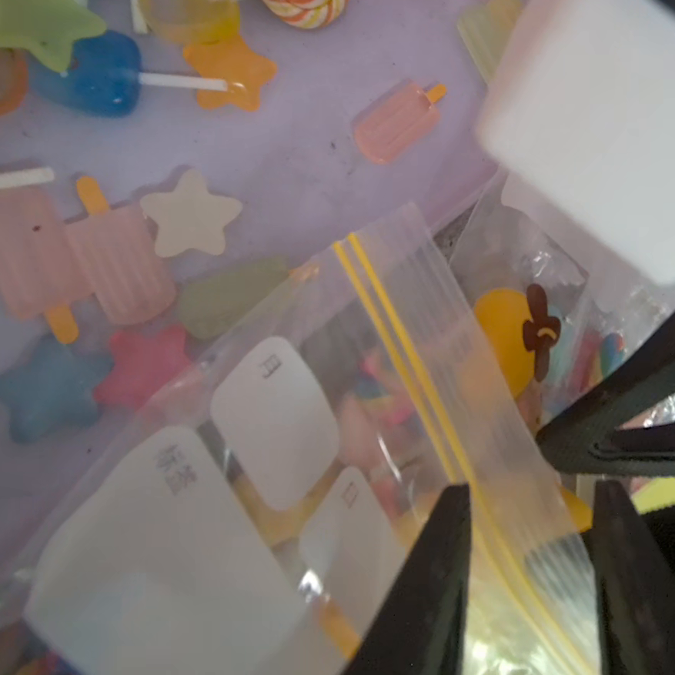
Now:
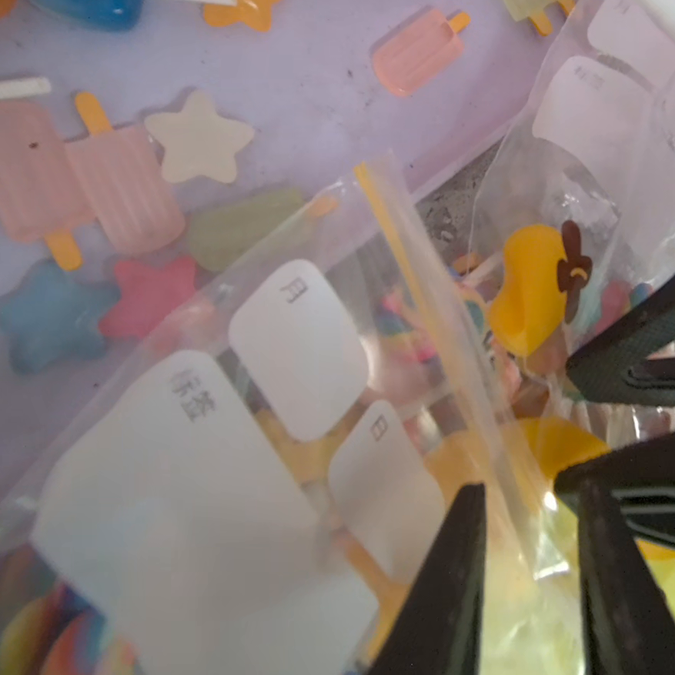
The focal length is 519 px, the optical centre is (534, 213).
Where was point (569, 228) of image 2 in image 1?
[534, 292]
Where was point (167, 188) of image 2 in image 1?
[159, 263]
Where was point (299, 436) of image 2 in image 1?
[273, 505]
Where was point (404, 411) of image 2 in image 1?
[376, 474]
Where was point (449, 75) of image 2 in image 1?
[426, 142]
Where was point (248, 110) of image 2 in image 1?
[236, 184]
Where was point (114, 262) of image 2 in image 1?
[108, 334]
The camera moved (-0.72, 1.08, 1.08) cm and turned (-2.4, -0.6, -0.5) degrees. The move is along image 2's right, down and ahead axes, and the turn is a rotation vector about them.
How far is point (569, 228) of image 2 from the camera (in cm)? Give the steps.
Same point in image 1: (534, 292)
Lens distortion: small
With the camera's turn undone = (534, 292) rotated by (2.4, 0.6, 0.5) degrees = (539, 270)
Parallax in y = 270 - 228 = 42 px
Pixels from centre = 270 - 213 = 57 px
Depth = (focal length × move down - pixels from centre × move ahead) / parallax = (519 × 1.08 - 57 × 1.08) / 42 = (560.52 - 61.56) / 42 = 498.96 / 42 = 11.9 cm
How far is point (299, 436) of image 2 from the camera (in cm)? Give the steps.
Same point in image 1: (273, 505)
Lens distortion: small, but non-square pixels can throw off triangulation
Depth ≈ 8.8 cm
